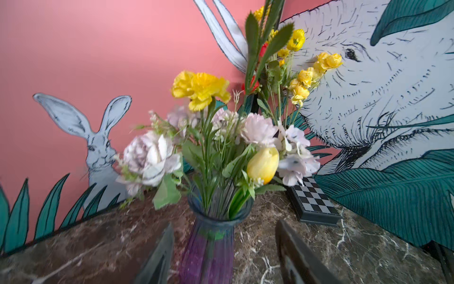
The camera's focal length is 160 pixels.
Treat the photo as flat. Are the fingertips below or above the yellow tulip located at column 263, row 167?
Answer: below
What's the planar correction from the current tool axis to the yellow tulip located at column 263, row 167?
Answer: 45 mm right, 22 mm down
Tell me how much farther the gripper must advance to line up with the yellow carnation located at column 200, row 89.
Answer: 114 mm
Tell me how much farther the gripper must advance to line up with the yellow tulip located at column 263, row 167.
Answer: 85 mm
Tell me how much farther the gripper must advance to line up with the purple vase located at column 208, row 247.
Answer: 86 mm
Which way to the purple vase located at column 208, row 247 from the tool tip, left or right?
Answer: left
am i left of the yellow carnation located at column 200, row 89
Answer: no
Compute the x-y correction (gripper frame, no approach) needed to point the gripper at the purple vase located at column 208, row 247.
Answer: 22 mm left, 167 mm down
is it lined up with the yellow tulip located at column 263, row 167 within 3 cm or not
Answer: no
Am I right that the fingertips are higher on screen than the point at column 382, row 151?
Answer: no
